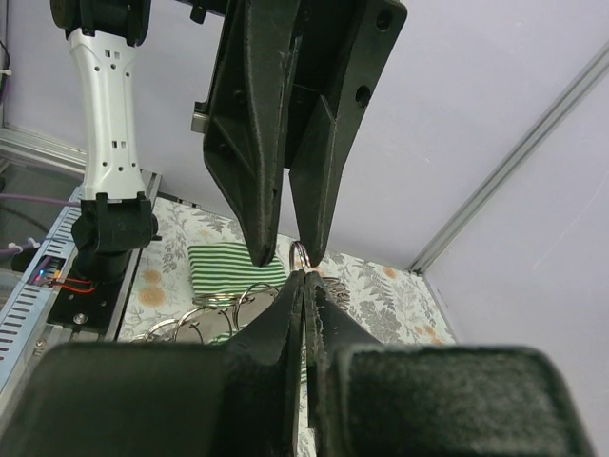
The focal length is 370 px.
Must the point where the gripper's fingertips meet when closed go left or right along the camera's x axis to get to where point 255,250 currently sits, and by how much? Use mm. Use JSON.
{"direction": "left", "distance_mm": 21}

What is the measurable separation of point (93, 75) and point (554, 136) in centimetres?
88.8

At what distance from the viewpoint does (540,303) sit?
0.750 metres

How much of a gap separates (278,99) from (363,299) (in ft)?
2.326

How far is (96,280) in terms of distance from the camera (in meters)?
0.515

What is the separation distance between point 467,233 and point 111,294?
2.721ft

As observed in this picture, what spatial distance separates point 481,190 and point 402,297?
337 mm

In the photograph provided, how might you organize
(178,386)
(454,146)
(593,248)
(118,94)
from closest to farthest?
(178,386)
(118,94)
(593,248)
(454,146)

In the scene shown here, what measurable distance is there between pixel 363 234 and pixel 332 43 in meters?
0.833

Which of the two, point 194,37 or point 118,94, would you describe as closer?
point 118,94

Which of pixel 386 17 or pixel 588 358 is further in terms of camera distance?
pixel 588 358

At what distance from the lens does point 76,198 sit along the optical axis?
62.9cm

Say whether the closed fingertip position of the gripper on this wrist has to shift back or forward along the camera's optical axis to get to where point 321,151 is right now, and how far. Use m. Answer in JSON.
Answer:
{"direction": "forward", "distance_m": 0.019}

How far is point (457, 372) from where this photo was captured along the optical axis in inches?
1.28

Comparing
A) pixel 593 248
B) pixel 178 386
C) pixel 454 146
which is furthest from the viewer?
pixel 454 146

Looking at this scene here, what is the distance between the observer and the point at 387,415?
3.0 cm

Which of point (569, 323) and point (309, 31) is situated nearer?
point (309, 31)

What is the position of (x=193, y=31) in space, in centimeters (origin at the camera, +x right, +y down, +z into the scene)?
(-19.5, -34.4, 63.2)

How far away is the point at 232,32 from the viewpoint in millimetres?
158

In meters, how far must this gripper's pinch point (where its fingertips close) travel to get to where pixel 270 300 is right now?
0.524

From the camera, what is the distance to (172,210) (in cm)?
72.8

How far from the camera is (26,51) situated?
0.615m

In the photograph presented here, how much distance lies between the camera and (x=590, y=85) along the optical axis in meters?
0.776

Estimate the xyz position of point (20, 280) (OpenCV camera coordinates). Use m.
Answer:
(-0.375, 0.062, 0.480)

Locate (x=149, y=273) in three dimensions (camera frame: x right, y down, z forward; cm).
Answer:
(-25.1, 6.5, 59.0)

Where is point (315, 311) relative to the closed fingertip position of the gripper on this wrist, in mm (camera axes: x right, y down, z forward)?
(3, 3, -48)

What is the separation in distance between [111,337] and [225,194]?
1.312ft
